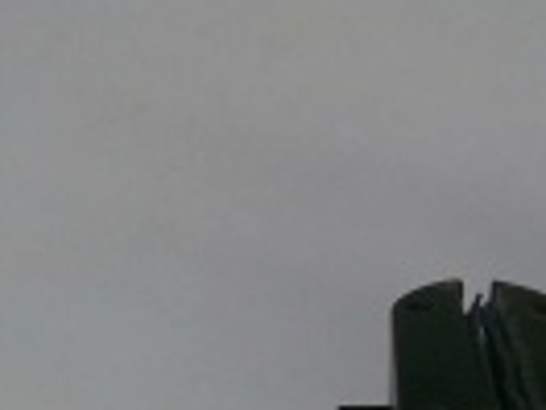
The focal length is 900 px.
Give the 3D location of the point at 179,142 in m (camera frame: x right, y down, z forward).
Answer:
(-0.021, -0.014, 0.218)

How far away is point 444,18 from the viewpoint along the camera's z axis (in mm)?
223

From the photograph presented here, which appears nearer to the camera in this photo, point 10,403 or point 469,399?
point 469,399

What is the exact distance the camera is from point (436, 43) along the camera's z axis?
0.218m

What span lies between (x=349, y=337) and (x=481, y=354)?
3.23 inches

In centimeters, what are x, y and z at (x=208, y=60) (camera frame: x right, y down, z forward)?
(-1.5, -3.6, 23.4)

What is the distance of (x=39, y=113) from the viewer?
236 millimetres

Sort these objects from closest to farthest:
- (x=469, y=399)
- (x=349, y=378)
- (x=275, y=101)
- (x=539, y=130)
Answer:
(x=469, y=399) < (x=349, y=378) < (x=539, y=130) < (x=275, y=101)

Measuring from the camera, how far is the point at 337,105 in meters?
0.213

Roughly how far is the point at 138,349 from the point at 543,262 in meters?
0.082

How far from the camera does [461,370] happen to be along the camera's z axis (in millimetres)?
86

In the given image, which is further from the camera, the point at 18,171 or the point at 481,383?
the point at 18,171

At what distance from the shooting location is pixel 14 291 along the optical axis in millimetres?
201

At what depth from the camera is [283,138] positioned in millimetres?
210

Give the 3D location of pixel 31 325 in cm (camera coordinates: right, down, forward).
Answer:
(-5.0, 2.5, 19.4)

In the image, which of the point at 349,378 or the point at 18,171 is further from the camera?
the point at 18,171

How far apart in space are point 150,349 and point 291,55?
0.085 metres

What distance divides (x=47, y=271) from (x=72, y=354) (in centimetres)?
2.4

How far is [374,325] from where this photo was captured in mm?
172

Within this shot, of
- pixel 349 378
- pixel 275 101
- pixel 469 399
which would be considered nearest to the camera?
pixel 469 399

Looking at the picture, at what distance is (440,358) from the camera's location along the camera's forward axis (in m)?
0.088

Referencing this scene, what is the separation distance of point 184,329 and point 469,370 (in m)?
0.105
